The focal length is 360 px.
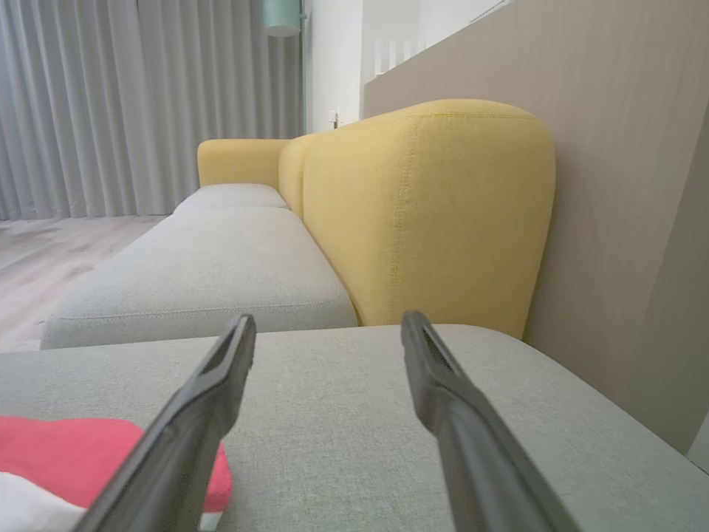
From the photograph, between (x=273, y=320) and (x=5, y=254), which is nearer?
(x=273, y=320)

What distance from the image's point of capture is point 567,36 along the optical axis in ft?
2.181

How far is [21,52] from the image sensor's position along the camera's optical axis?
287.0 centimetres

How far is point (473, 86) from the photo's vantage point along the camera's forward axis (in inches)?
37.05

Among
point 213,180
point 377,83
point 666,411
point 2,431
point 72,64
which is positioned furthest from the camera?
point 72,64

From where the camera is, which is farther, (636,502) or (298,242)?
(298,242)

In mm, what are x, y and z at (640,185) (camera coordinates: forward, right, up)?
(547, 403, 112)

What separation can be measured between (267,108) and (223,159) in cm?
109.3

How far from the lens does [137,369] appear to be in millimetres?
345

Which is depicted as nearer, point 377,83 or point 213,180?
point 377,83

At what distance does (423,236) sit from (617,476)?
1.342 ft

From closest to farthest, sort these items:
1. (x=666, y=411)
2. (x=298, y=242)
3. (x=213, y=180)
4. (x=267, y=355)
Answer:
(x=267, y=355)
(x=666, y=411)
(x=298, y=242)
(x=213, y=180)

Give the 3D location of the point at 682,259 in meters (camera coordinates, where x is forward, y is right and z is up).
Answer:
(0.526, 0.450, 0.008)

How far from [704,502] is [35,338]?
159.6 cm

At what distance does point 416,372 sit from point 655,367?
66.7 centimetres

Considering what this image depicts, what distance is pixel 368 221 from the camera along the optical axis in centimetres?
68.6

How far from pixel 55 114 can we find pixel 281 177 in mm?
2294

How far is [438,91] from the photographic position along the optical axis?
1120 millimetres

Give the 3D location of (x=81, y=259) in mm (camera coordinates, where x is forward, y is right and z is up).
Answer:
(1996, -1600, 42)

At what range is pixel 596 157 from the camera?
0.616 meters

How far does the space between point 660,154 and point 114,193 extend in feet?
13.005

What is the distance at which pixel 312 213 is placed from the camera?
1.322 meters

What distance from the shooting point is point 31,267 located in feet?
6.011
